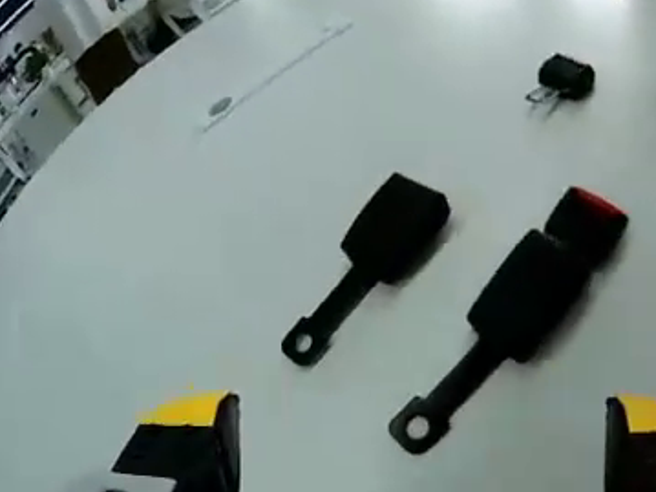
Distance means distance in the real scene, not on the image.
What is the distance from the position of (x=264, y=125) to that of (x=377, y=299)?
27.8cm

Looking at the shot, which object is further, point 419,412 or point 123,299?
point 123,299

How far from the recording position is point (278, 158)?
0.405 metres

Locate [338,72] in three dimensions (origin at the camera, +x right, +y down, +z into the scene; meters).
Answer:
(0.007, -0.223, 0.467)

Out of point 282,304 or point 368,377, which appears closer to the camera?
point 368,377

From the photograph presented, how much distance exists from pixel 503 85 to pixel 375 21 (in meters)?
0.280

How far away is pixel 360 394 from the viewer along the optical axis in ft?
0.798

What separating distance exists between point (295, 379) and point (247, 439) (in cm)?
5.9

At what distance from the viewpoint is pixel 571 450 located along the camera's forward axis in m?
0.172

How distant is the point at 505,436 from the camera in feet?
0.636

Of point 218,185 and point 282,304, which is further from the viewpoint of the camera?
point 218,185

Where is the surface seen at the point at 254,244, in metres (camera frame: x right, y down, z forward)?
(-0.067, -0.001, 0.348)

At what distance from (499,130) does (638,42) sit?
0.884 ft

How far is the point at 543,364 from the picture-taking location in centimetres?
20.6

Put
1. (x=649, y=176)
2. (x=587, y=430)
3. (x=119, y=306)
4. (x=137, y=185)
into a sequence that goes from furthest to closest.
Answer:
(x=137, y=185) → (x=119, y=306) → (x=649, y=176) → (x=587, y=430)

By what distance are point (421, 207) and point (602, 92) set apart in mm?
249

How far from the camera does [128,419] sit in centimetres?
29.5

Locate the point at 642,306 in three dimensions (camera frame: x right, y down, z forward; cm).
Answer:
(20.4, 4.7, 19.4)

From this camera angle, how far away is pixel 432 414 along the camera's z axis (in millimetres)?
215

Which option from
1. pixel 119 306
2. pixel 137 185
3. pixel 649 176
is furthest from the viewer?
pixel 137 185

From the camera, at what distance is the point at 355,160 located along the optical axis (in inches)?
14.27

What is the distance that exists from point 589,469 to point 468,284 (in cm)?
15.1

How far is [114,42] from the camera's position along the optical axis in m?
2.218
